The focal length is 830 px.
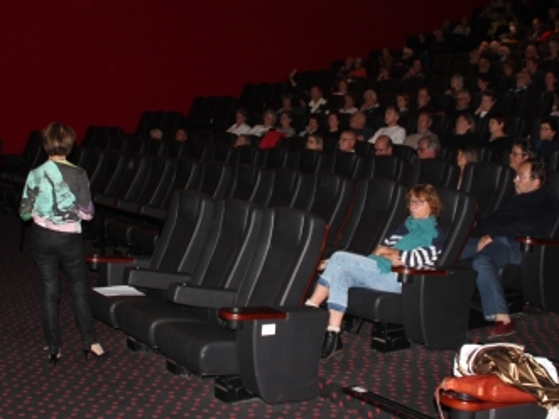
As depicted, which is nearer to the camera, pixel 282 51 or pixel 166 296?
pixel 166 296

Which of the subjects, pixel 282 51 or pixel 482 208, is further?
pixel 282 51

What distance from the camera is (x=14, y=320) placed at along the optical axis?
4701 millimetres

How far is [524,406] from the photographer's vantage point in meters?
2.49

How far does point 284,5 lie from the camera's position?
1294cm

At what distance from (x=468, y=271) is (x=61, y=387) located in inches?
81.3

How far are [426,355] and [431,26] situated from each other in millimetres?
11558

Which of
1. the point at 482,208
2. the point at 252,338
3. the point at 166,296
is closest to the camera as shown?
the point at 252,338

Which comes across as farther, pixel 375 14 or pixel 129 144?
pixel 375 14

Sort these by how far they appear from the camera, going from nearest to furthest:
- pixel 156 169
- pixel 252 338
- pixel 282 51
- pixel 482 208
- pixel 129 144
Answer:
pixel 252 338 < pixel 482 208 < pixel 156 169 < pixel 129 144 < pixel 282 51

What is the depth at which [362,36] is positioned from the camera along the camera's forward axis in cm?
1397

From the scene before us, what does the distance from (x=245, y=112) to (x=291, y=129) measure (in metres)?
1.00

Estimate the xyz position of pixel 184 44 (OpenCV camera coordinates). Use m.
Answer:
(-1.38, -2.41, 11.95)

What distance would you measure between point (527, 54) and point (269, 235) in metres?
7.11

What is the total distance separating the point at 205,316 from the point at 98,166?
4329mm

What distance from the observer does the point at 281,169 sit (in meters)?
5.70

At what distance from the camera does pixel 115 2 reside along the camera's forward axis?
36.6 ft

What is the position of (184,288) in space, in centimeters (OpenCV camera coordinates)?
(-42, 35, 369)

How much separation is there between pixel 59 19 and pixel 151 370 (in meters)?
7.89

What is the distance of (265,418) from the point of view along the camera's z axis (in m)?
3.38

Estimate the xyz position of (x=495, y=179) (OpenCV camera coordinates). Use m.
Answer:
(1.35, -0.19, 5.30)

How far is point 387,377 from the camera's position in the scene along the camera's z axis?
3836mm

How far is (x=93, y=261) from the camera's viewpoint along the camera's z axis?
13.7ft
